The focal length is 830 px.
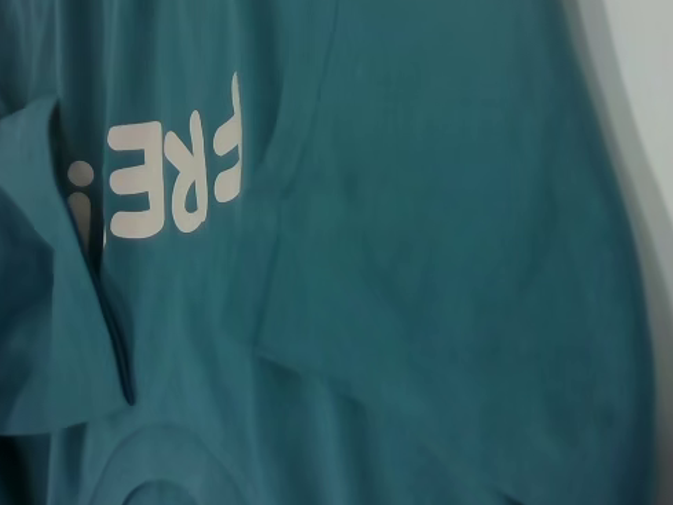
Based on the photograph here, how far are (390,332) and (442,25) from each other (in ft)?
0.308

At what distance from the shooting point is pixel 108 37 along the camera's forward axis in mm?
422

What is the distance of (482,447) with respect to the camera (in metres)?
0.227

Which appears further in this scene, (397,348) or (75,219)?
(75,219)

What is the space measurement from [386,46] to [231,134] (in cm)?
9.3

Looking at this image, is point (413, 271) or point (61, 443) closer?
point (413, 271)

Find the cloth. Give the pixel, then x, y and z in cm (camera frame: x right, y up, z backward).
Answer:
(431, 244), at (2.8, 0.2, -24.6)

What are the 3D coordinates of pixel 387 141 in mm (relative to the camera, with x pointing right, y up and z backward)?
(16, 35, -263)

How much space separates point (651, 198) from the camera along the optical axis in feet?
0.679

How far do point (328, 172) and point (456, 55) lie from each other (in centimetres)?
6.2

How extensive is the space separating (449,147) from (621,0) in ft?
0.196

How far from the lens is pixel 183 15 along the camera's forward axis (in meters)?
0.371

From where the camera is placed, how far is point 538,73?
22.4 centimetres

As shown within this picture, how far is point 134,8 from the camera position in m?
0.398

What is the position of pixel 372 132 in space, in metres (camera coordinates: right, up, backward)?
(0.012, 0.039, -0.269)

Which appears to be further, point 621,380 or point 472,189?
point 472,189

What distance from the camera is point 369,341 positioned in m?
0.262

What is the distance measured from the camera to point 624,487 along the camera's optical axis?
200mm
